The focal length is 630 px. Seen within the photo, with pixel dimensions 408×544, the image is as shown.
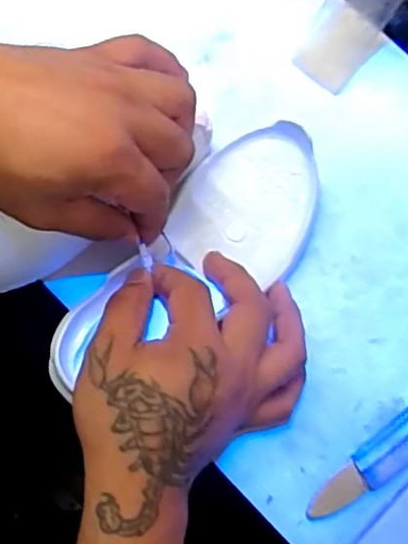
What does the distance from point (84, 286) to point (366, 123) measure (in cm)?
22.2

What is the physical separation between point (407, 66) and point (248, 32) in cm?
11.4

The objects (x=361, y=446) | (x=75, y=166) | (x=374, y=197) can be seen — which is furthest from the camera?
(x=374, y=197)

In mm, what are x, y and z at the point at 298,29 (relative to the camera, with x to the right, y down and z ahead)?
(66, -169, 456)

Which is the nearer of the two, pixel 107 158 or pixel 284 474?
pixel 107 158

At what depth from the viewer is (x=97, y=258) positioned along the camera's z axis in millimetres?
412

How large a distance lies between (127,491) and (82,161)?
16.0 cm

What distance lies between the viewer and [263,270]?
39.8 cm

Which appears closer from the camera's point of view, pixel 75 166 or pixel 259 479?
pixel 75 166

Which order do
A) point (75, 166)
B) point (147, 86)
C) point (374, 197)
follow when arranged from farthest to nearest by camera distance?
point (374, 197), point (147, 86), point (75, 166)

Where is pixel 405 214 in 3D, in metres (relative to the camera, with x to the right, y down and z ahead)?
(0.135, -0.038, 0.423)

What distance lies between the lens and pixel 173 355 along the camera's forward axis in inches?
12.35

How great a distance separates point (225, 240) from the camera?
40.7 cm

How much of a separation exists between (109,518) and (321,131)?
28.7cm

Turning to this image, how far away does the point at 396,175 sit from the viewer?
1.412ft

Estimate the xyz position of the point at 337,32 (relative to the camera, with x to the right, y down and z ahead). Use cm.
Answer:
(9.4, -16.6, 45.6)

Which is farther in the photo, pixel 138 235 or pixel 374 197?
pixel 374 197

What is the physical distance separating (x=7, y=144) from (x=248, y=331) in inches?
6.05

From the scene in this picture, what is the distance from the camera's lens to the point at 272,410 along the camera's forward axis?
1.202ft

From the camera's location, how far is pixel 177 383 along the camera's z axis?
1.016 ft

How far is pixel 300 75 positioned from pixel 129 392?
26.2 cm

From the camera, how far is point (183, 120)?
1.145 ft

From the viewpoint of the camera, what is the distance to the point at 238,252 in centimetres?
40.4
